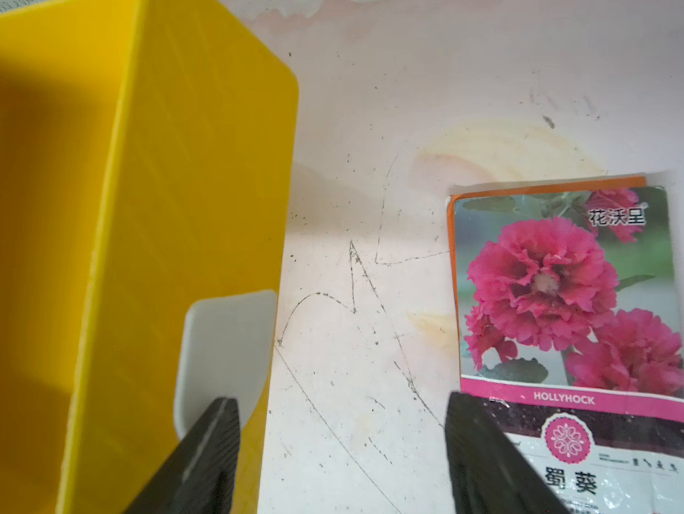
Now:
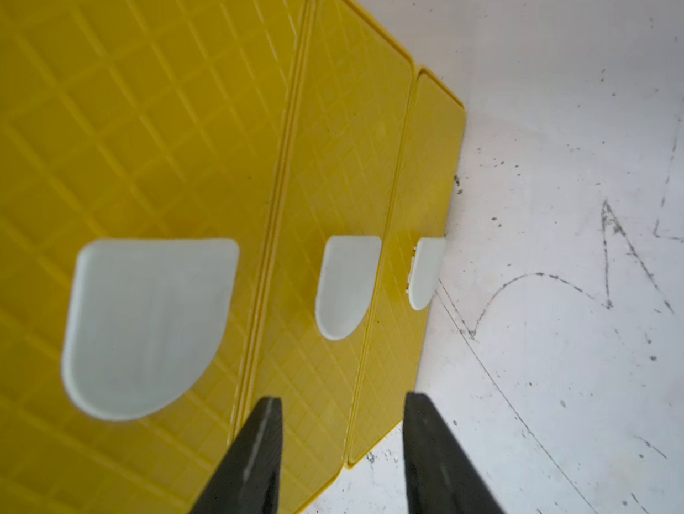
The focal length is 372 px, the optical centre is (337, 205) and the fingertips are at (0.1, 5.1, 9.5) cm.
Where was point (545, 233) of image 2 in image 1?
[320, 264]
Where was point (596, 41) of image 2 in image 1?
[345, 135]
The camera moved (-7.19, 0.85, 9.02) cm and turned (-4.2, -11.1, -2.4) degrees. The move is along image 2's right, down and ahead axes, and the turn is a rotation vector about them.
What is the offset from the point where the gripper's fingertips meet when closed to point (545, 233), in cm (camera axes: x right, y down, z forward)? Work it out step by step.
Same point in image 1: (320, 264)
Lens distortion: small
Corrected for the turn = (320, 264) rotated by (4.2, 11.1, 2.4) degrees = (390, 237)
Shift in x = 390 - 545 = -155 px
Pixels from centre = 390 - 337 = 53 px
Depth = (focal length * move right - pixels from centre * move ahead) / shift = (372 * (-7.19) - 53 * 9.02) / (-155) = (-2674.68 - 478.06) / (-155) = -3152.74 / (-155) = 20.3 cm
Right of the camera = (x - centre x) * depth / focal length = (545 - 337) * 20.3 / 372 = 11.4 cm
Down from the camera = (y - centre y) * depth / focal length = (233 - 205) * 20.3 / 372 = 1.5 cm
Offset = (right, down, depth) - fingertips = (11.4, 1.5, 20.3) - (0.1, 5.1, 9.5) = (11.3, -3.6, 10.8) cm
Is that point where the fingertips would close? no
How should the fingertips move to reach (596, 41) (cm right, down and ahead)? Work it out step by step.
Same point in image 1: (345, 135)
Lens distortion: small
Corrected for the turn = (345, 135) rotated by (4.2, 11.1, 2.4) degrees = (423, 106)
Shift in x = 423 - 596 = -173 px
Pixels from centre = 423 - 337 = 86 px
Depth = (focal length * move right - pixels from centre * move ahead) / shift = (372 * (-7.19) - 86 * 9.02) / (-173) = (-2674.68 - 775.72) / (-173) = -3450.4 / (-173) = 19.9 cm
Right of the camera: about 13.9 cm
Down from the camera: about -8.1 cm
Offset = (right, down, depth) - fingertips = (13.9, -8.1, 19.9) - (0.1, 5.1, 9.5) = (13.8, -13.2, 10.4) cm
Is that point where the fingertips would close? no
